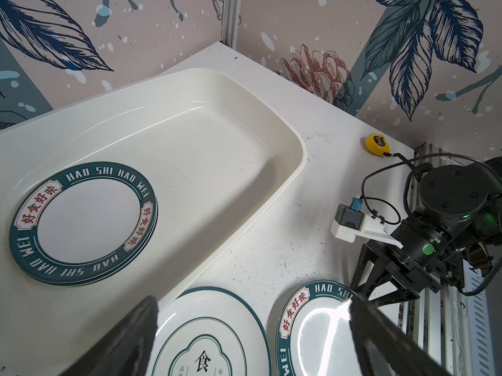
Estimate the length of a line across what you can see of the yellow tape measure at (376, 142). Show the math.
Physical size ≈ 6.0 cm
Edges: (373, 133), (381, 155)
Size in pixels = sqrt((381 - 373)^2 + (155 - 133)^2) = 23 px
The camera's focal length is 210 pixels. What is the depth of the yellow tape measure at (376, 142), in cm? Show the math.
Distance = focal length * physical size / size in pixels = 210 * 6.0 / 23 = 54.8 cm
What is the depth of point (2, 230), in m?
0.290
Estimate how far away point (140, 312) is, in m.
0.081
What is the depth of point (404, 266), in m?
0.304
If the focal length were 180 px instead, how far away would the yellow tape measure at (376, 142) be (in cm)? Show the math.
Distance = focal length * physical size / size in pixels = 180 * 6.0 / 23 = 47.0 cm
